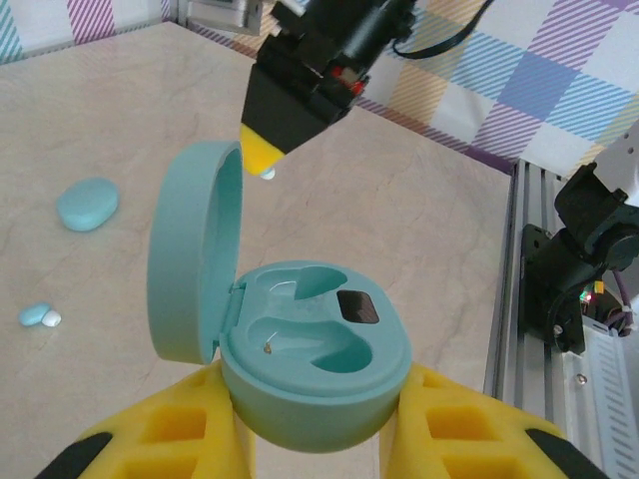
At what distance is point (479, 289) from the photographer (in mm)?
447

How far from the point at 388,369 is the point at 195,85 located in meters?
0.64

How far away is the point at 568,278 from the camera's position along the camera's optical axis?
1.441ft

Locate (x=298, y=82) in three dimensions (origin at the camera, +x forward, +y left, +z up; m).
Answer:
(0.239, 0.010, 0.097)

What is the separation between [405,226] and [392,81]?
0.37m

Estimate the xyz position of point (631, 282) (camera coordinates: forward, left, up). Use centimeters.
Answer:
(51.2, -42.0, -5.6)

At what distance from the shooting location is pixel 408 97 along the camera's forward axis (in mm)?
737

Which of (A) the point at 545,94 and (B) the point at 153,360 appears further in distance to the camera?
(A) the point at 545,94

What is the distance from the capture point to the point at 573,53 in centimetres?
59.9

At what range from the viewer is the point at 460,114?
2.351ft

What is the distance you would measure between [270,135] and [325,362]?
196mm

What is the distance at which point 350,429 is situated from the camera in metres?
0.07

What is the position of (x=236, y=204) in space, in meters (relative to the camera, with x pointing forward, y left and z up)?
(0.102, 0.020, 0.010)

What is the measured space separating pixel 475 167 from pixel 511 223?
133 millimetres

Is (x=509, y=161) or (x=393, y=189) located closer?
(x=393, y=189)

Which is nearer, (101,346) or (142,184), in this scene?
(101,346)

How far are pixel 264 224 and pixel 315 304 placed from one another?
0.35 meters

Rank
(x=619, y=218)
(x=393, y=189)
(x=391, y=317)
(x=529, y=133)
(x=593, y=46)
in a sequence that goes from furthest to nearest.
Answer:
(x=529, y=133)
(x=593, y=46)
(x=393, y=189)
(x=619, y=218)
(x=391, y=317)

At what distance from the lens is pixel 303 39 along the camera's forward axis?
213 millimetres

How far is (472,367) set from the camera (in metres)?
0.37

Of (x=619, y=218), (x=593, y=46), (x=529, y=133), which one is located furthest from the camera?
(x=529, y=133)

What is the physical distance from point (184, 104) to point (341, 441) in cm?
58.6

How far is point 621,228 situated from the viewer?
0.38 meters
